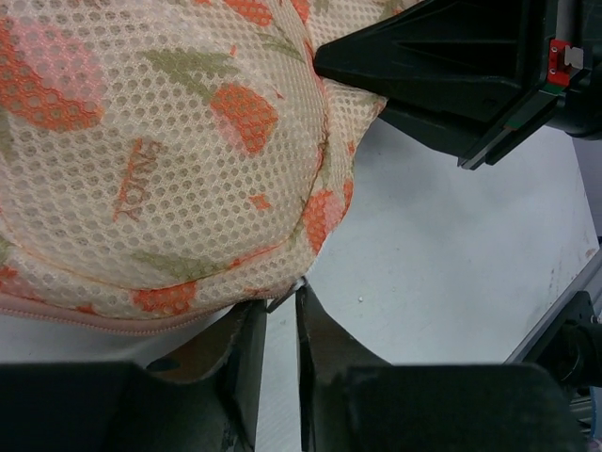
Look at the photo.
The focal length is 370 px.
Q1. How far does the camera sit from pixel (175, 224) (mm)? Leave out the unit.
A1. 104

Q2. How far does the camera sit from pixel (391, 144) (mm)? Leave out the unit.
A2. 263

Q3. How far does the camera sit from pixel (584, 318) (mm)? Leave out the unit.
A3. 422

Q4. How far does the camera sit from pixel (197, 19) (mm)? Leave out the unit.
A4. 107

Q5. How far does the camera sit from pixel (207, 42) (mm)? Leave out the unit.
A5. 108

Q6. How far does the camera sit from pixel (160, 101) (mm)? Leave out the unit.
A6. 101

